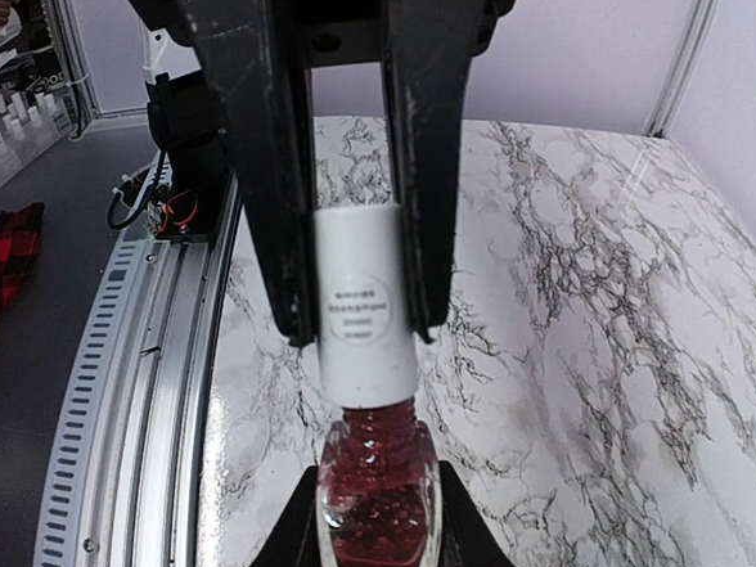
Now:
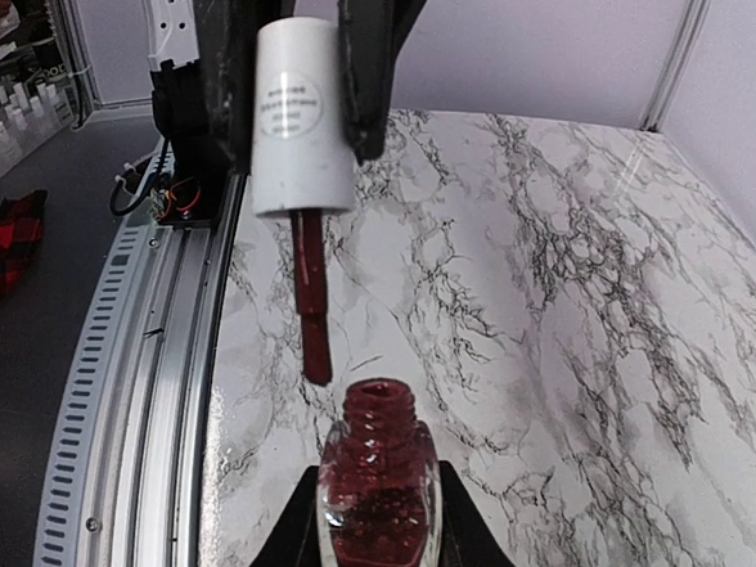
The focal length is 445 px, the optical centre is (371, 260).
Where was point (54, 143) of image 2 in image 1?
[53, 153]
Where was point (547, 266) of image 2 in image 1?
[551, 281]
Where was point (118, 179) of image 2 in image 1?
[116, 191]
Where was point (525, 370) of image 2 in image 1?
[528, 390]
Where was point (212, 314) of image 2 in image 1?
[210, 331]
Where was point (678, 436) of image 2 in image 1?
[683, 455]
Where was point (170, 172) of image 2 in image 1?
[168, 185]
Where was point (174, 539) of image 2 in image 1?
[171, 560]
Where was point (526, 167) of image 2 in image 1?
[530, 177]
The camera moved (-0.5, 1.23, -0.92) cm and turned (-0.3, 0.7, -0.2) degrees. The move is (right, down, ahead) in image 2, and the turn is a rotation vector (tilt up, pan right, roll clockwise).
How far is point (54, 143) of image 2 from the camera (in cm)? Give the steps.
Match in image 1: (53, 153)
Lens distortion: too large to triangulate
Depth by eye ≈ 54.4 cm
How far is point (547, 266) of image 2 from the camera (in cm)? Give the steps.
Match in image 1: (551, 281)
Lens distortion: too large to triangulate
Depth by eye ≈ 42.8 cm
